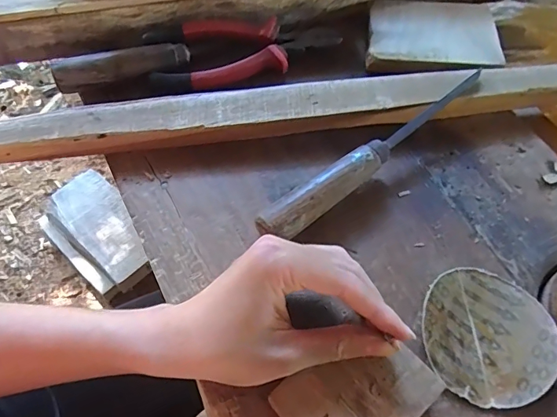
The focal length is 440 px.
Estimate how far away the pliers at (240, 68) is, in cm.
42.7
